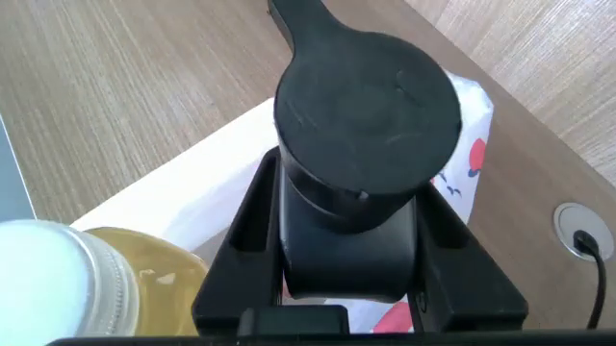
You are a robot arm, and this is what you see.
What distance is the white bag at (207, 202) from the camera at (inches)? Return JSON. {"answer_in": 6.6}
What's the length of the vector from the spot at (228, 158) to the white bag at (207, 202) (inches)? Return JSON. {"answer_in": 1.1}
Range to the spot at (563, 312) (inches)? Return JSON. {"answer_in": 9.6}
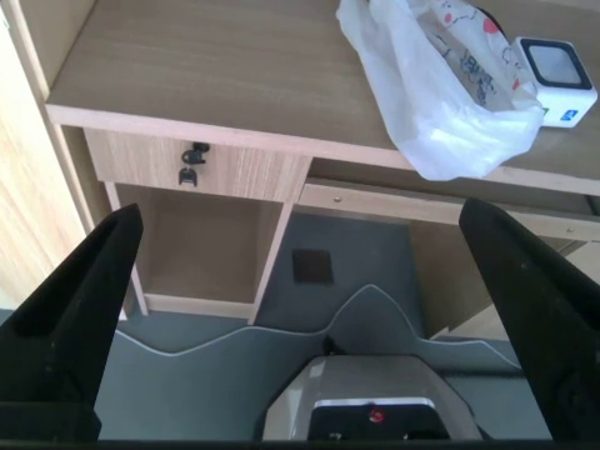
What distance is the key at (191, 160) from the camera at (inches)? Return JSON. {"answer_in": 19.8}
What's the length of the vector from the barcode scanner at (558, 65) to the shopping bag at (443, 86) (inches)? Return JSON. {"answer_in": 10.5}
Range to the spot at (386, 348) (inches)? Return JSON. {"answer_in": 44.0}
